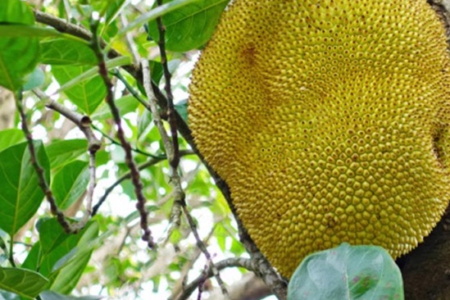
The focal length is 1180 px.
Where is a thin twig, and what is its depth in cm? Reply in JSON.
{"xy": [122, 138], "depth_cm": 103.5}
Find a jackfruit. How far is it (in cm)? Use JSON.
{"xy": [329, 113], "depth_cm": 129.1}
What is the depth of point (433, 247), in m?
1.33
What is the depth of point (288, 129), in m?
1.31
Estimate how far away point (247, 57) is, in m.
1.38
